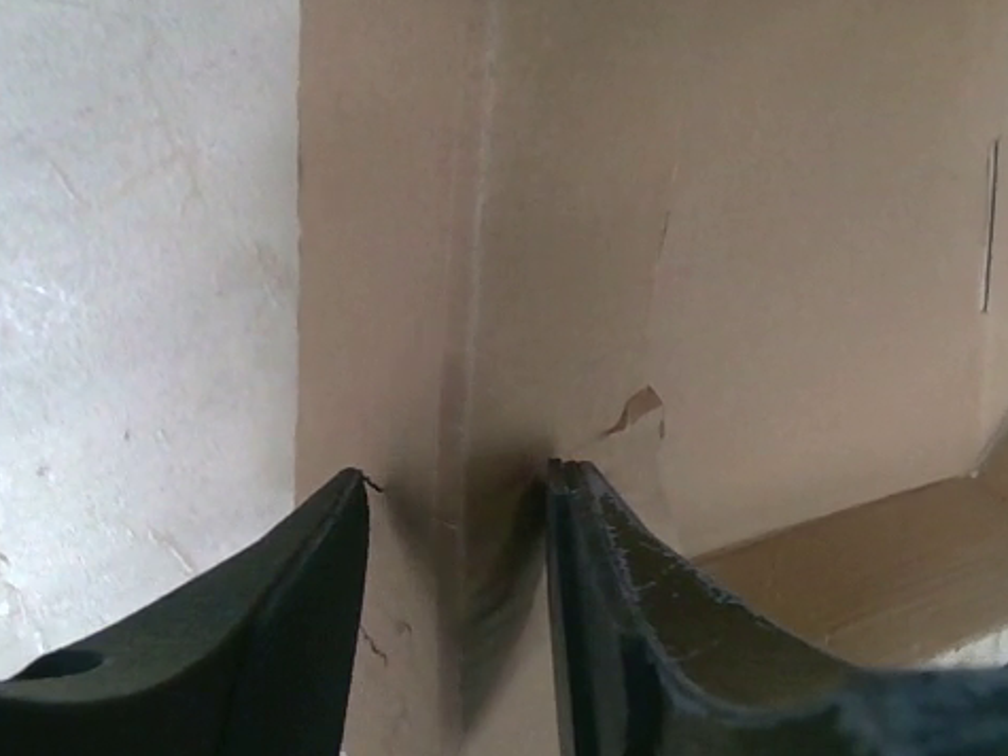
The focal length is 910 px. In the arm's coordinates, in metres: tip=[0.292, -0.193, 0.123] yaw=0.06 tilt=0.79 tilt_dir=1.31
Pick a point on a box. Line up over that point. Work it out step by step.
Box: pixel (756, 168)
Going straight down, the gripper lands at: (467, 475)
Offset right in the image ≈ 0.104 m
Offset up in the image ≈ 0.058 m
Image right, in the arm's axes = (cos(yaw), sin(yaw)) = (cos(0.06), sin(0.06)) = (0.998, 0.060)
Image up, in the arm's axes = (-sin(yaw), cos(yaw)) = (-0.060, 0.998)
Move = offset right × image right + offset up × image up = 0.104 × (0.998, 0.060) + 0.058 × (-0.060, 0.998) = (0.100, 0.064) m
Goal = tip + move = (0.292, -0.193) + (0.100, 0.064) = (0.392, -0.129) m
Distance to move = √(0.100² + 0.064²) = 0.119 m
Lined up before the move (within 0.02 m)? 0.119 ≥ 0.02, so no
